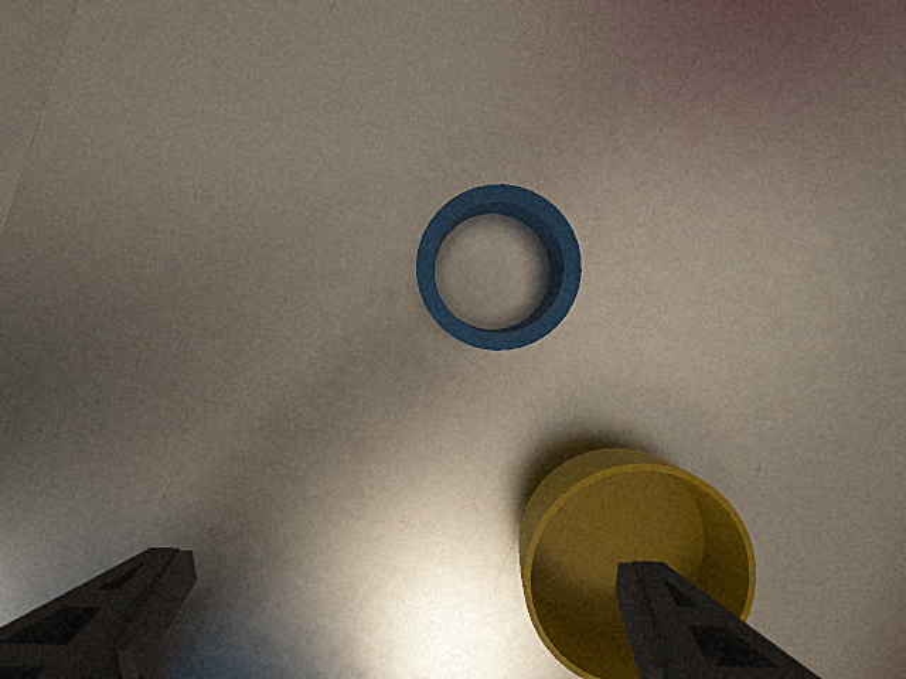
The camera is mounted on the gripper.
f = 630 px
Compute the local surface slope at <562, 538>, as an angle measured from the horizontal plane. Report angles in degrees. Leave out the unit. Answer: 0
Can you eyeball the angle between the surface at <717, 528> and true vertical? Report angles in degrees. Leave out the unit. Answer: 5
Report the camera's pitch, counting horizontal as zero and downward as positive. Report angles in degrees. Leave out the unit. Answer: 86
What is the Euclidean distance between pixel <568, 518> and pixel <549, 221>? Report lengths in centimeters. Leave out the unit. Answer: 20
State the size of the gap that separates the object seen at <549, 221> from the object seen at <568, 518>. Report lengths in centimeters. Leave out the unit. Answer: 8
